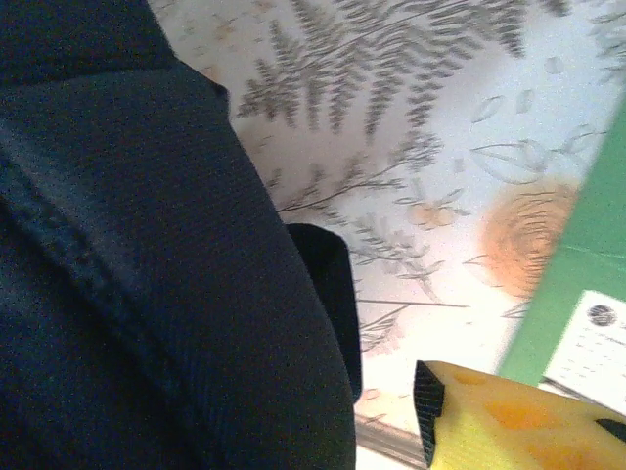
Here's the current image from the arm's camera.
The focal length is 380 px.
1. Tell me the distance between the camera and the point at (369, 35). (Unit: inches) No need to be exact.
7
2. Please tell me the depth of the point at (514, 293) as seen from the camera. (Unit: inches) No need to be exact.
6
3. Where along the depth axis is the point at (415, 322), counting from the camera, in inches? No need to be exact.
7
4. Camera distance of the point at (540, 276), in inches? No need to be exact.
6
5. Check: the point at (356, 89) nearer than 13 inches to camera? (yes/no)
Yes.
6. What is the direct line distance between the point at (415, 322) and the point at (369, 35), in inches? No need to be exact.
5
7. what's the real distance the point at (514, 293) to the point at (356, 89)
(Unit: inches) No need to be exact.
4
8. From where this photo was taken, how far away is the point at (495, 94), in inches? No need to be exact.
6
